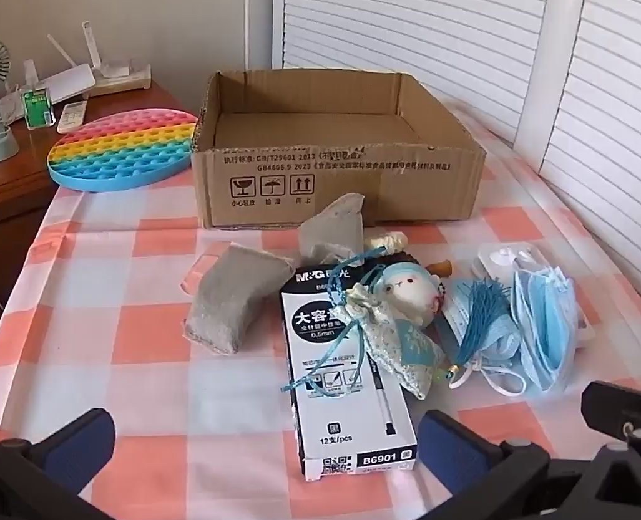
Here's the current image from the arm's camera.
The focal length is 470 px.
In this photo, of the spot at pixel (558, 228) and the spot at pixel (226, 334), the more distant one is the spot at pixel (558, 228).
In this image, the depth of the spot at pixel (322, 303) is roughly 0.314 meters.
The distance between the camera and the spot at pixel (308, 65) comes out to 1.021 meters.
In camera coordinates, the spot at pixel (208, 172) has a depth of 0.365 meters.
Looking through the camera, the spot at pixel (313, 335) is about 0.292 meters away.
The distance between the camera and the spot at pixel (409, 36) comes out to 0.741 meters.
